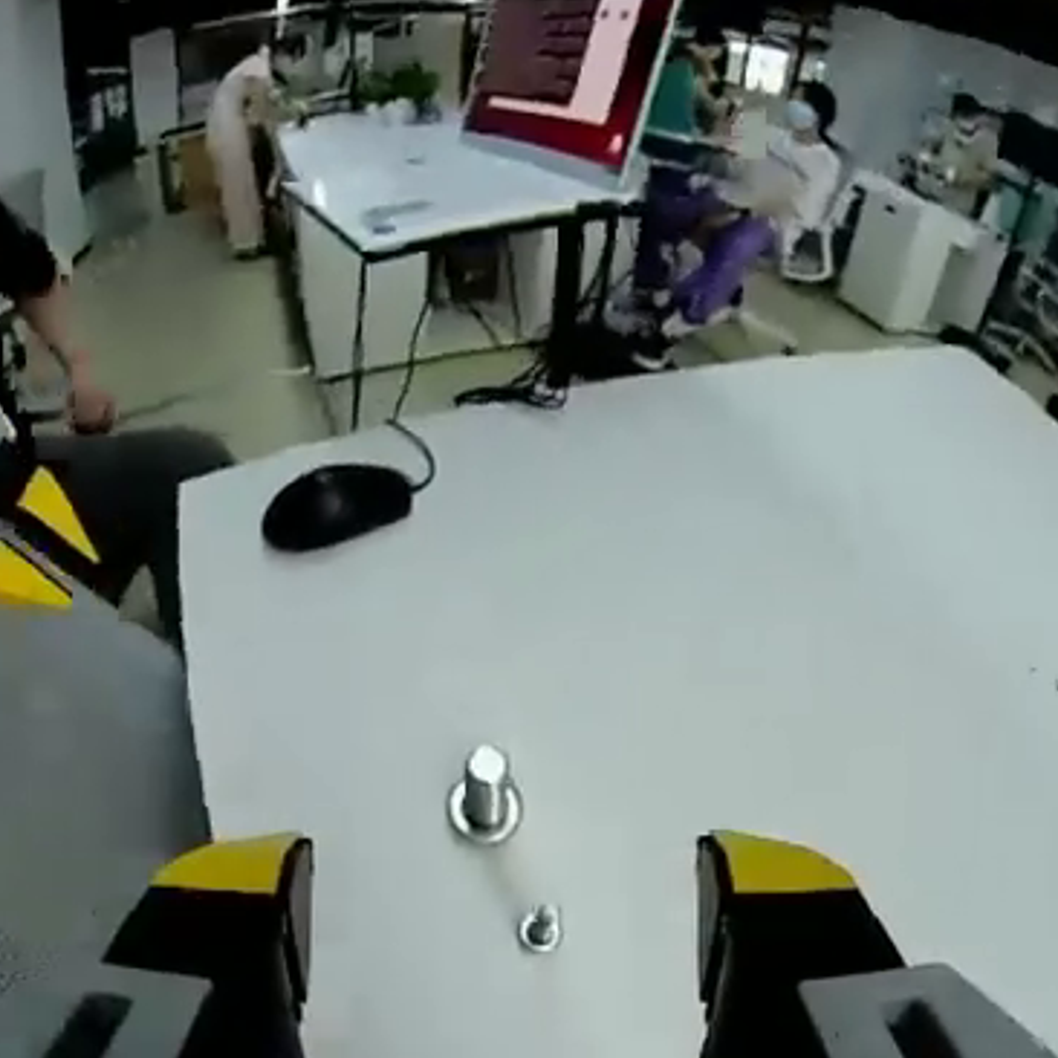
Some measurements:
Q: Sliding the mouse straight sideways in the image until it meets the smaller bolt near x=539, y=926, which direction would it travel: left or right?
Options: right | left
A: right
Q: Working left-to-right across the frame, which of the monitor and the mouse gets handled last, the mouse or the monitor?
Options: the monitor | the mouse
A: the monitor
